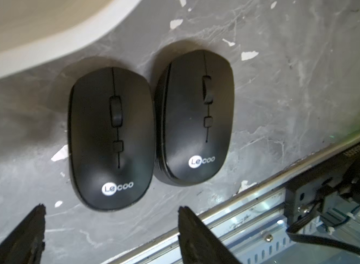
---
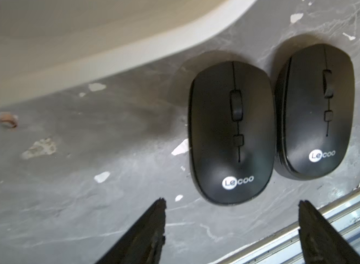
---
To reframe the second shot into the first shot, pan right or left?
right

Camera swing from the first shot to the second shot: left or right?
left

